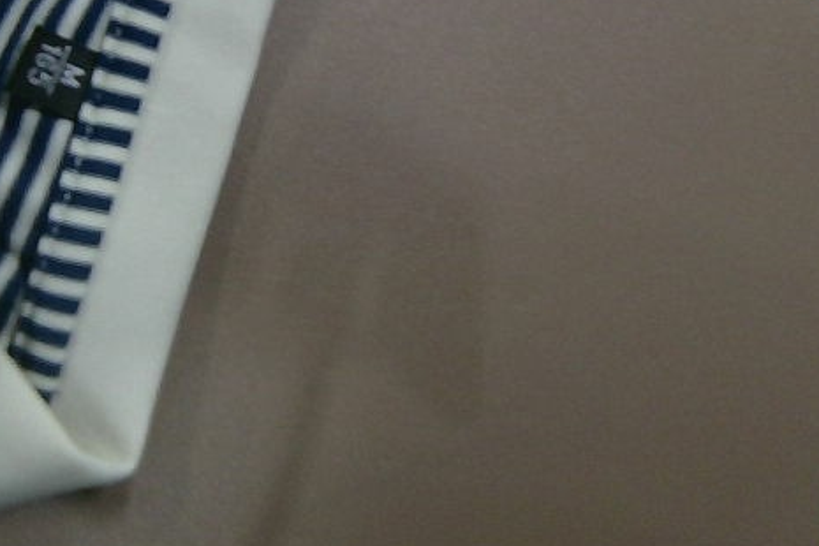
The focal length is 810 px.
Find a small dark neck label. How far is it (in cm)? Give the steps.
Location: (51, 74)
Edge pixels: (38, 110), (66, 40)
Size in pixels = √((66 − 38)² + (110 − 40)²) = 75 px
Physical size ≈ 1.4 cm
Distance from the camera = focal length × physical size ÷ size in pixels = 810 × 1.4 ÷ 75 = 15.1 cm
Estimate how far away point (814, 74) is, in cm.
23.1
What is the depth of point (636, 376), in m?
0.21
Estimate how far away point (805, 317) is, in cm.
23.3
